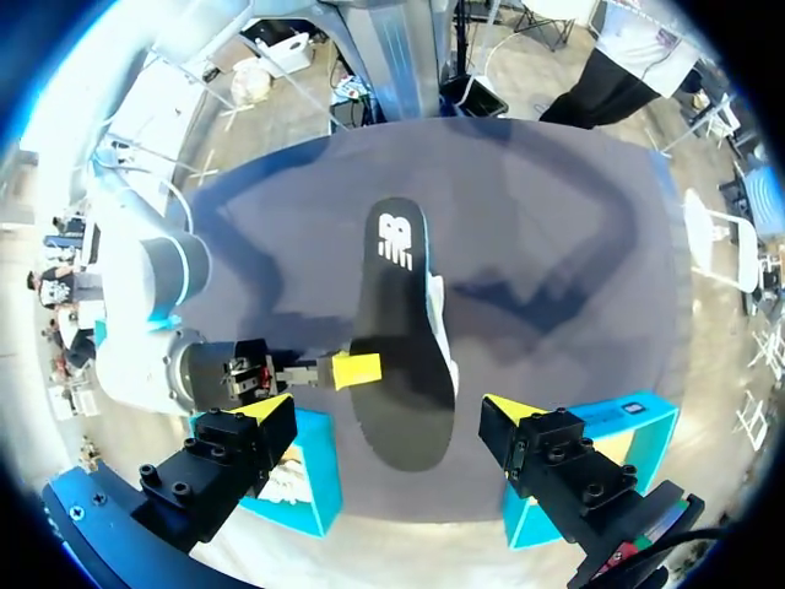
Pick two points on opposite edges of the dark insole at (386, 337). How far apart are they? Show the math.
Actual size ≈ 6.7 cm
Opposite edges: (351, 343), (431, 330)
Apparent size = √((431 - 351)² + (343 - 330)²) = 81 px
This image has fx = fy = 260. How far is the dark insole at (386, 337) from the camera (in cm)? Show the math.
Distance = focal length × actual size / apparent size = 260 × 6.7 / 81 = 21.5 cm
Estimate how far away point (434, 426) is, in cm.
20.0
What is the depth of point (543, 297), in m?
0.436
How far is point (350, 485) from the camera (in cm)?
52.4
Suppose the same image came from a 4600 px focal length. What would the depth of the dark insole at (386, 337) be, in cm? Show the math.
Distance = focal length × actual size / apparent size = 4600 × 6.7 / 81 = 380.5 cm
